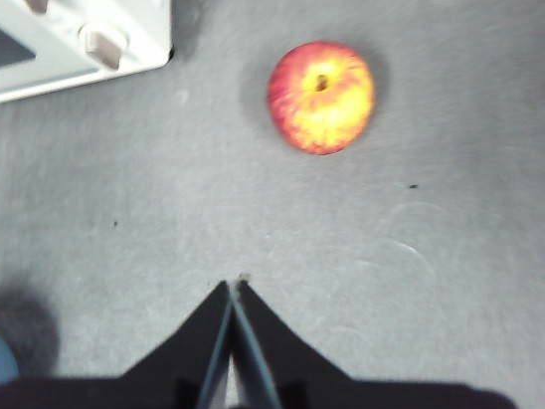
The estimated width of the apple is 7.2 cm.
